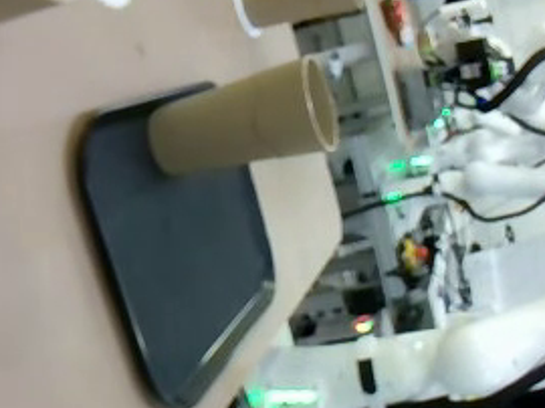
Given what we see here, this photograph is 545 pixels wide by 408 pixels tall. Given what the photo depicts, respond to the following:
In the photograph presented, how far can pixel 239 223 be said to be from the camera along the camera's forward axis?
0.833m

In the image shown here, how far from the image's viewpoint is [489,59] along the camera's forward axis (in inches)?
47.54

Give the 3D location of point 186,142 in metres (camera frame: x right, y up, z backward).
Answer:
(-0.076, 0.055, -0.648)

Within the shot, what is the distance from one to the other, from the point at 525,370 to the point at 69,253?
2.553 feet

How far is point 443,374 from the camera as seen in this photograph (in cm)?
106.4

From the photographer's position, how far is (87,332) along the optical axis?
1.705 feet

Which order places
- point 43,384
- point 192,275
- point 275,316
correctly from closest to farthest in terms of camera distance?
point 43,384 → point 192,275 → point 275,316

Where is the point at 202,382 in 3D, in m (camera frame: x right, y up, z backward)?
(-0.063, -0.161, -0.649)

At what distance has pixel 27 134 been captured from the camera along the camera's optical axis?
1.637 ft

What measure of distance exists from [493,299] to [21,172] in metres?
2.511

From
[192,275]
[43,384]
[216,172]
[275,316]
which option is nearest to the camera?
[43,384]

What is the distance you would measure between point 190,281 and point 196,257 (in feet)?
0.103

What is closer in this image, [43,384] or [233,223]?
[43,384]

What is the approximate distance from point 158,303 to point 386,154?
226.7cm

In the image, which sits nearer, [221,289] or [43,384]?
[43,384]

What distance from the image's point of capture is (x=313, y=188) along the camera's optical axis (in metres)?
1.136

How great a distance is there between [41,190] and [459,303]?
99.48 inches

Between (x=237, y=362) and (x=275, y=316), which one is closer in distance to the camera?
(x=237, y=362)

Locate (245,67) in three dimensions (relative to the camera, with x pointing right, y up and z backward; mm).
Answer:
(-36, 179, -956)

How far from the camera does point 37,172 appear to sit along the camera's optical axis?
50.3 cm

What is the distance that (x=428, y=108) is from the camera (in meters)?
2.587

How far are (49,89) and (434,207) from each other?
257.0 cm

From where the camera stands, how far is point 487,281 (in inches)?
110.07
